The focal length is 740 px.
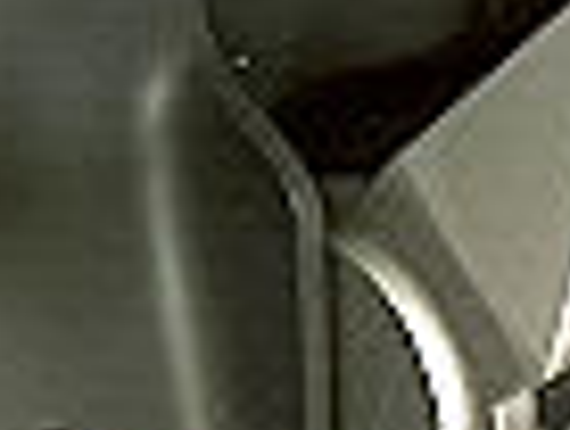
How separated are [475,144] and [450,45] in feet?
0.53

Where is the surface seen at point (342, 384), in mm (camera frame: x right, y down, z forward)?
(19, 60, 272)

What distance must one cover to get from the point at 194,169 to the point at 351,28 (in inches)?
4.65

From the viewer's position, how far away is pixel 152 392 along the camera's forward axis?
0.879ft

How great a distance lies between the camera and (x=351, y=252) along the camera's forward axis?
0.806ft

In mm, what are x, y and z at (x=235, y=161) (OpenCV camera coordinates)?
(-17, -18, 241)

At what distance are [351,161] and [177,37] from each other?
0.257ft

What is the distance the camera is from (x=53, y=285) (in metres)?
0.23

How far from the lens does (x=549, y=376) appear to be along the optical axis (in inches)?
8.67

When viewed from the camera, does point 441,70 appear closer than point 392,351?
No

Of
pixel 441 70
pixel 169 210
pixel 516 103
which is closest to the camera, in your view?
pixel 516 103

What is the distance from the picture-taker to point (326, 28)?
0.32 m

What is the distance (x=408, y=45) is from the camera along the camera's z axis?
34.8 cm

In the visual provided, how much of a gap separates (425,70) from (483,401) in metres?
0.17

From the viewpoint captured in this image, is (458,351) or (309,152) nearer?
(458,351)

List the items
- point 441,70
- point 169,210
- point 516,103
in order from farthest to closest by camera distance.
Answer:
point 441,70, point 169,210, point 516,103

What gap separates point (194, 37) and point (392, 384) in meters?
0.13

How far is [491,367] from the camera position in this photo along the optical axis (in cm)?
23.1

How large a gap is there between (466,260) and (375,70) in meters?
0.14

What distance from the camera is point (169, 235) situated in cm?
25.4

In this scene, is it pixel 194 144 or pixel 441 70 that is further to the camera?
pixel 441 70

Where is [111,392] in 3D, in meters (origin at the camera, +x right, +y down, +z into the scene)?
(-0.061, 0.062, 0.257)

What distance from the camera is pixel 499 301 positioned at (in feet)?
0.73
